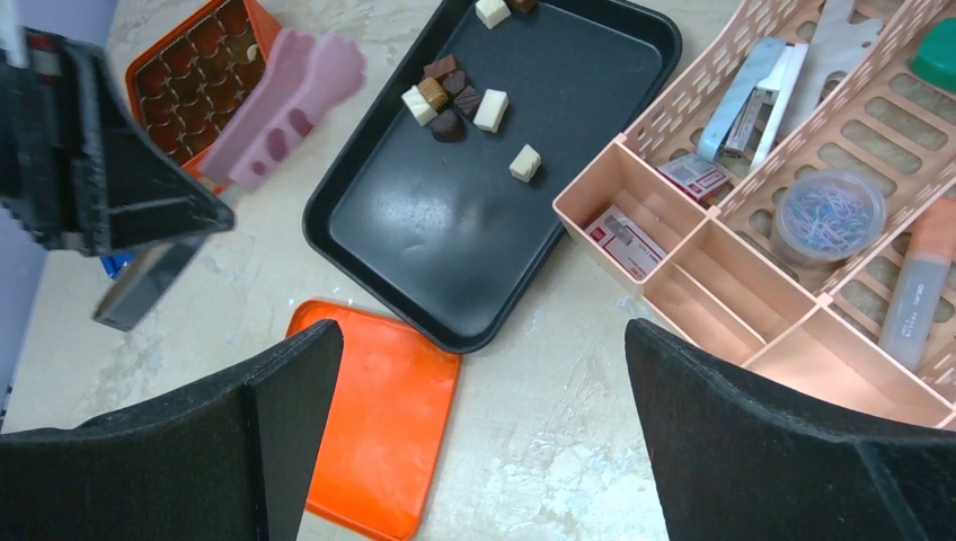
The side offset from the fingertips to the peach organizer at 722,286 works out to 0.180 m to the right.
The Euclidean distance from the gripper fingertips to the black tray at 423,220 is 0.338 m.
Laterally, the chocolate at 446,126 lies away from the gripper tips by 0.037 m to the left.
